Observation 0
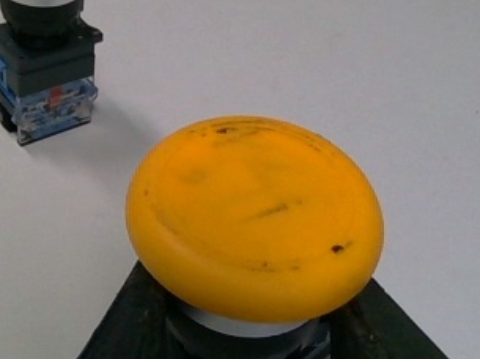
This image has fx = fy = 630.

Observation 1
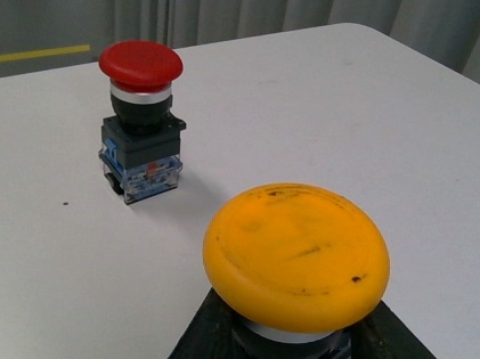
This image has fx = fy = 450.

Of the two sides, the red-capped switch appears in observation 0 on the left.
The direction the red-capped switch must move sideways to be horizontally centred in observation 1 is right.
